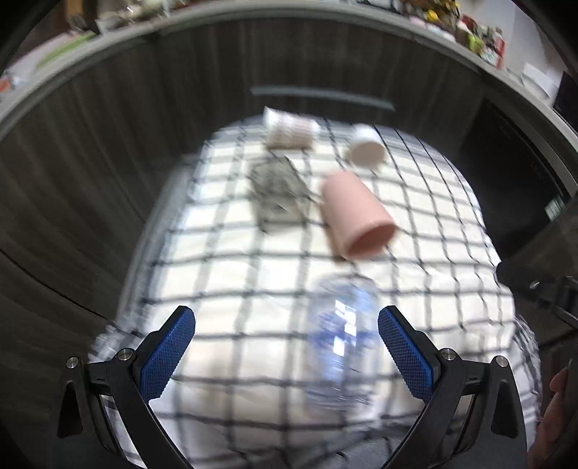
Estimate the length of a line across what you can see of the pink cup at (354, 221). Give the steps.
Real size: about 11.8 cm
Edge pixels: (324, 181), (378, 253)
Size in the image = sqrt((378 - 324)^2 + (253 - 181)^2) = 90 px
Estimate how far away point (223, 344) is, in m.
0.215
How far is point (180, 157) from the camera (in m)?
0.988
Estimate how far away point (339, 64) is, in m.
0.600
